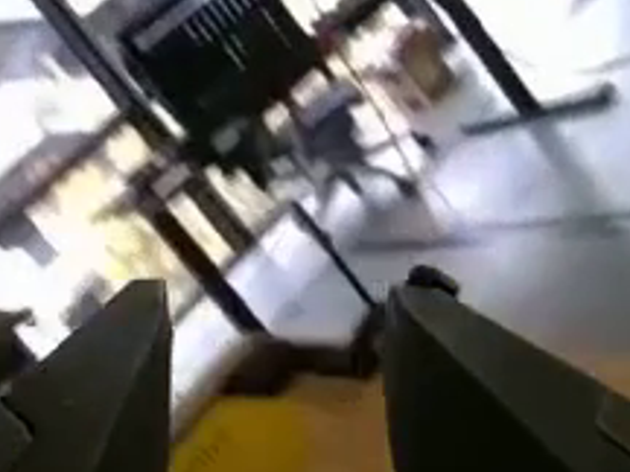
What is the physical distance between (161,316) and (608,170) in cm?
276.2

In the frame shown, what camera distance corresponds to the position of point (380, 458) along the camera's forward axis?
0.587 metres

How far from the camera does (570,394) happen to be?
8.0 cm

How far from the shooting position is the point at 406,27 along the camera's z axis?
3.769 metres

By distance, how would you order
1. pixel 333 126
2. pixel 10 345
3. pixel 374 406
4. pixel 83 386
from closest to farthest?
pixel 83 386, pixel 374 406, pixel 10 345, pixel 333 126

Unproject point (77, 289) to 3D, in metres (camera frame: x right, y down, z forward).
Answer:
(-0.870, 0.196, 3.391)

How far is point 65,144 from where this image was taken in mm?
3329

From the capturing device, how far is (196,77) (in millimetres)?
2368

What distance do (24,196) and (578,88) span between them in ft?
6.337

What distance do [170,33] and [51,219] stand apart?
1.259 metres

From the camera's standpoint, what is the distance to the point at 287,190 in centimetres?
350.0

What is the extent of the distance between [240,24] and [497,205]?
1.014 m

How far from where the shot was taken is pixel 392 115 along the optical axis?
378.4 cm

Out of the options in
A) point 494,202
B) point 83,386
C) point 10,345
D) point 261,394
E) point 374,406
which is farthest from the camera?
point 494,202

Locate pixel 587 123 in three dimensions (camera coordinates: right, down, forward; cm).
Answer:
(82.8, -35.3, 303.1)

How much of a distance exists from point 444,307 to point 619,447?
0.096ft

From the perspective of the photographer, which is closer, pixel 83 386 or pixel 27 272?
pixel 83 386

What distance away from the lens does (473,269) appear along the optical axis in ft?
9.000

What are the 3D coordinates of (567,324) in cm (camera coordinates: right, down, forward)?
(56.4, 19.7, 227.4)

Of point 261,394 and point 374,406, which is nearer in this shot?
point 374,406

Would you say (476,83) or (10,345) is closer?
(10,345)

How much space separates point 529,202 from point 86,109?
61.90 inches

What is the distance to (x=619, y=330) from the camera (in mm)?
2146
